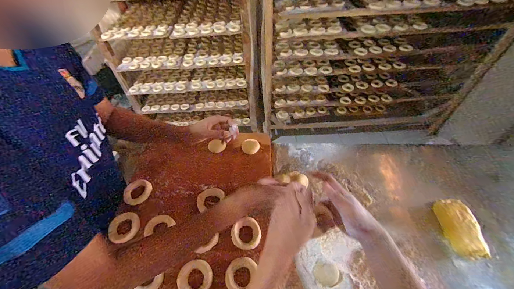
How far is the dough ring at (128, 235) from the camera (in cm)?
57.0
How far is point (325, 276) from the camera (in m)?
0.545
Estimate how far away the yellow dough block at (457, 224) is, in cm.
59.3
